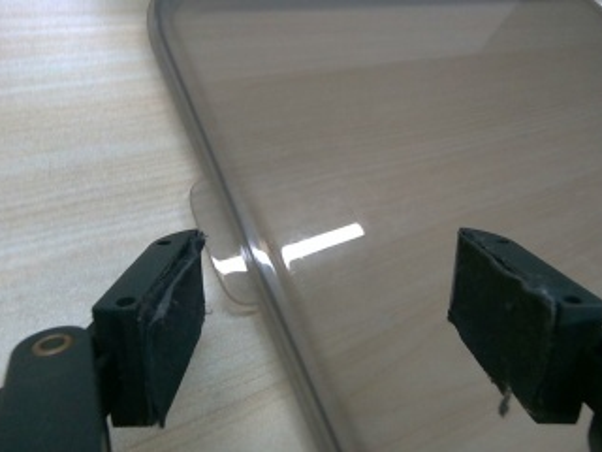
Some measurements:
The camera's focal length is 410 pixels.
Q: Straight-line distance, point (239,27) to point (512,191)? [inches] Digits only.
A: 5.5
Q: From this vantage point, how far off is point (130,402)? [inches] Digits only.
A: 2.6
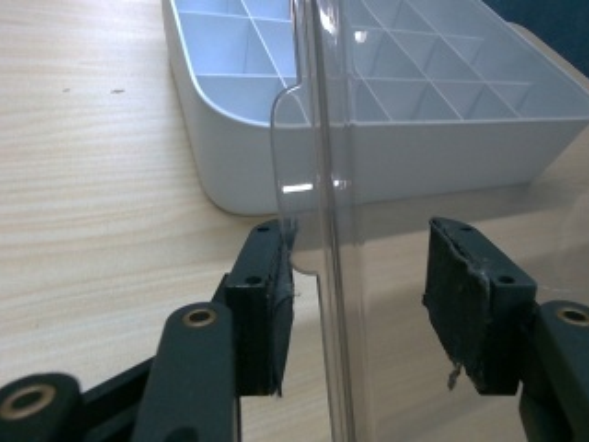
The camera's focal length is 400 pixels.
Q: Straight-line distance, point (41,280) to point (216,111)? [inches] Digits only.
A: 4.7
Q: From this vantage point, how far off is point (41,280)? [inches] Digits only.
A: 8.2
